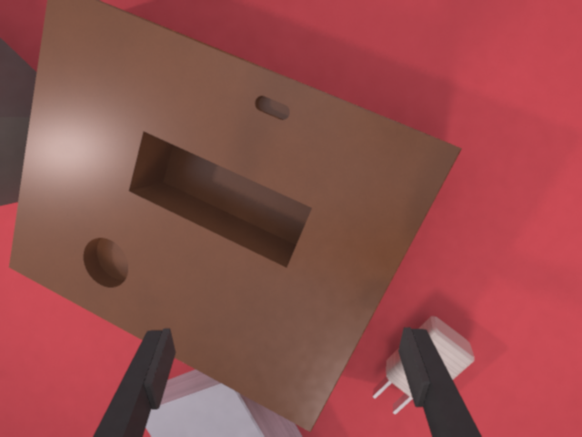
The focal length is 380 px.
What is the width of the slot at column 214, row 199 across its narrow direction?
0.027 meters
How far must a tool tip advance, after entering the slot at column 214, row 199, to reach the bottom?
0.026 meters
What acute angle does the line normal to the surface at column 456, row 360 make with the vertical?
0°
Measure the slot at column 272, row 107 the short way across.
0.006 meters
